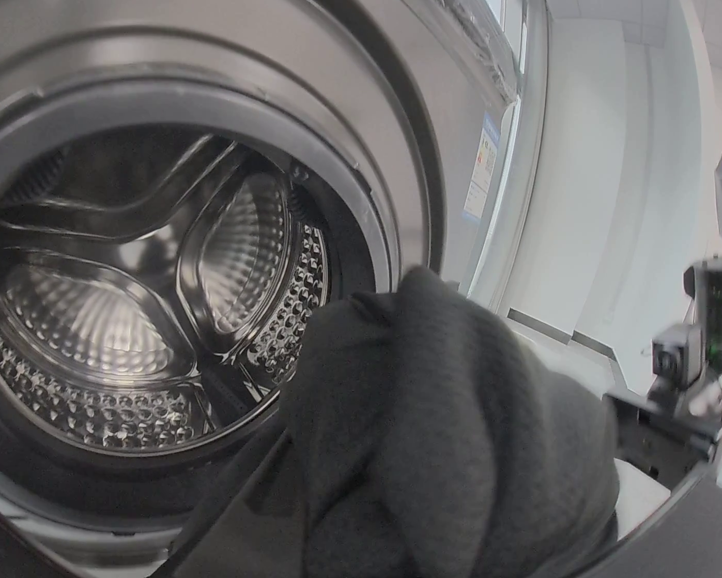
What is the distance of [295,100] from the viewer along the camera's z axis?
107 millimetres

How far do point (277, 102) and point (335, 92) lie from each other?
0.037 m

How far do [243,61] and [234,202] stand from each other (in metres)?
0.342

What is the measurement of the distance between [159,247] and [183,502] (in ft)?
1.019

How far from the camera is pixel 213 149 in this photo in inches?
12.54

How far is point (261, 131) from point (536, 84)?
2441 mm

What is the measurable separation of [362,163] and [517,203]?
6.754ft

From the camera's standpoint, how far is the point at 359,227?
0.547 ft

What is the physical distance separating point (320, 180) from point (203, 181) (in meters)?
0.290

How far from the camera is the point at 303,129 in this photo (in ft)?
0.370

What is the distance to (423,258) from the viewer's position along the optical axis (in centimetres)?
24.4

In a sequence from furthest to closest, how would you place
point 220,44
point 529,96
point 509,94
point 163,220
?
point 529,96, point 163,220, point 509,94, point 220,44

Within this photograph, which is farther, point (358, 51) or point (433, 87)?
point (433, 87)

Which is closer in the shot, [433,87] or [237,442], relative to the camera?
[433,87]

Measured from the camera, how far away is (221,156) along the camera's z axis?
1.088 feet

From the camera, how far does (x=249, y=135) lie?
0.097 meters

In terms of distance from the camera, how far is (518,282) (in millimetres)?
2067

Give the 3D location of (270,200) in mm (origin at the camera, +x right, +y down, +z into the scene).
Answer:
(-159, -157, 440)

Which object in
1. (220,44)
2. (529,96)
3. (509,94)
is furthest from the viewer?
(529,96)

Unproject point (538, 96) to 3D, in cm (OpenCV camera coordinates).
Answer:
(136.3, -137.5, 152.6)

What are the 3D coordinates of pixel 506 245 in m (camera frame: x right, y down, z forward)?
(1.076, -0.304, 1.866)

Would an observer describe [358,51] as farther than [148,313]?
No

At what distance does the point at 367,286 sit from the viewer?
0.210 metres
